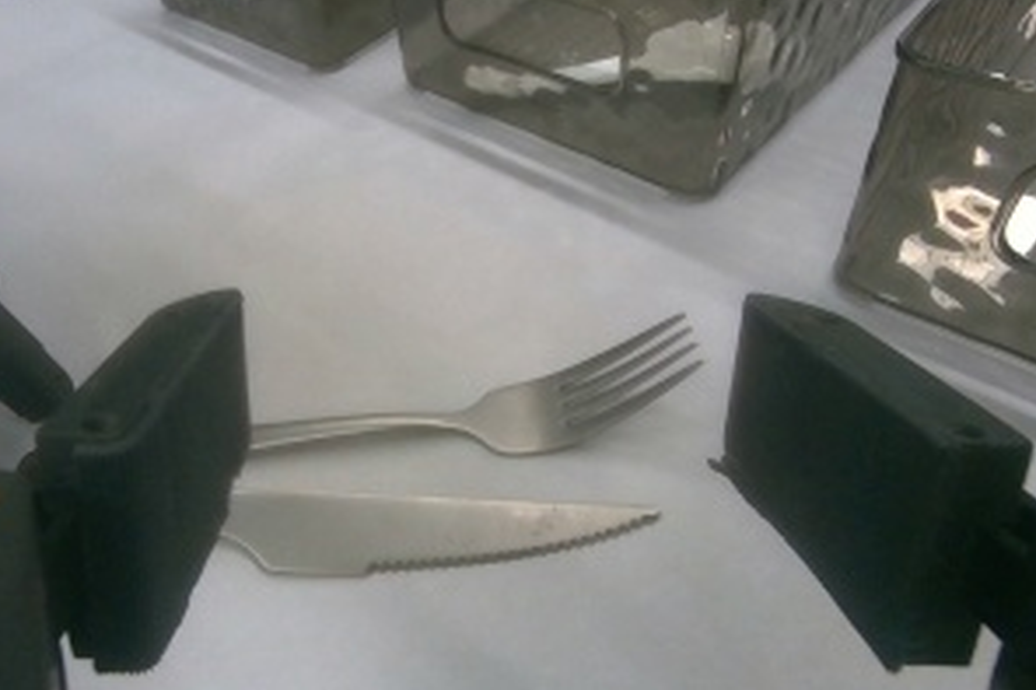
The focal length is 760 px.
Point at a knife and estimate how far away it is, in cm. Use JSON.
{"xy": [313, 534], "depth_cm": 19.6}
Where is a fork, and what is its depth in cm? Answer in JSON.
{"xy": [537, 418], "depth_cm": 21.0}
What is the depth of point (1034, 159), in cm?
16.9
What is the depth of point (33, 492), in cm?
6.4
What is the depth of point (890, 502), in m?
0.07
